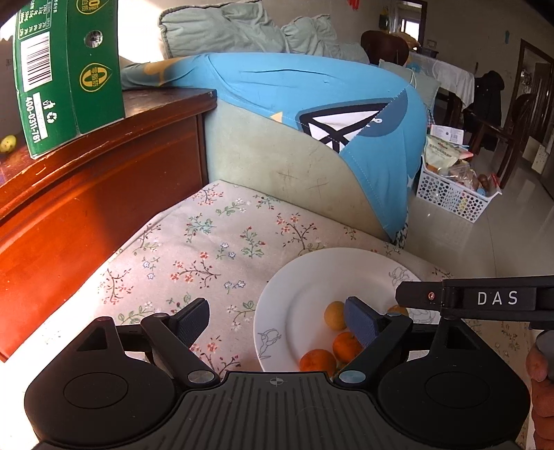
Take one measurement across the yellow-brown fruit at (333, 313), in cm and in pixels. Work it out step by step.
Actual size: about 2.9 cm
Edges: (332, 301), (335, 331)
Size in pixels = sqrt((335 - 332)^2 + (331 - 301)^2) = 30 px
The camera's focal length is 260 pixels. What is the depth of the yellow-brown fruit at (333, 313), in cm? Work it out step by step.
Depth = focal length * actual size / size in pixels = 260 * 2.9 / 30 = 25.1 cm
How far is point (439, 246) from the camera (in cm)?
89.8
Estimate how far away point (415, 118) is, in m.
0.24
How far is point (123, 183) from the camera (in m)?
0.28
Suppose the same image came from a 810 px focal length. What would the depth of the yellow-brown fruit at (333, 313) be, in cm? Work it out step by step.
Depth = focal length * actual size / size in pixels = 810 * 2.9 / 30 = 78.3 cm
